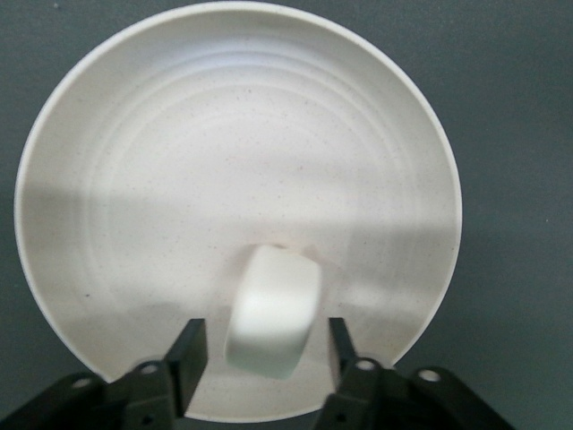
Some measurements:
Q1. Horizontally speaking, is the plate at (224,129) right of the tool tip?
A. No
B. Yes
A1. A. No

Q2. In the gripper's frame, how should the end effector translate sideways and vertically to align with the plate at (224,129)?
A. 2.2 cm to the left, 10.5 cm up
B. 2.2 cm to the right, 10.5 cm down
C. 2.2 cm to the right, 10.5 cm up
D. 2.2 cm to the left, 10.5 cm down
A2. A. 2.2 cm to the left, 10.5 cm up

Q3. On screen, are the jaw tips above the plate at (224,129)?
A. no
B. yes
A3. A. no

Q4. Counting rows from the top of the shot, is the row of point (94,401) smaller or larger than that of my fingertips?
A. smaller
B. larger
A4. B. larger

